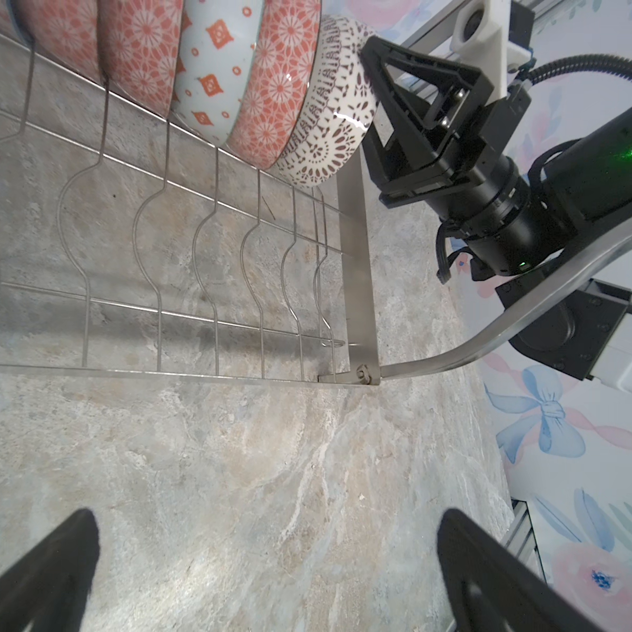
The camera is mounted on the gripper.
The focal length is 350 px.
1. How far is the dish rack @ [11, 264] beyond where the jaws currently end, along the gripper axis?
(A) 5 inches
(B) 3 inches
A
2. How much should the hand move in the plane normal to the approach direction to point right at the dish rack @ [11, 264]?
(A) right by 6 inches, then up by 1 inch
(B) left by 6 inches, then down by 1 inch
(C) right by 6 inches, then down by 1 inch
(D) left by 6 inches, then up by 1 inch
D
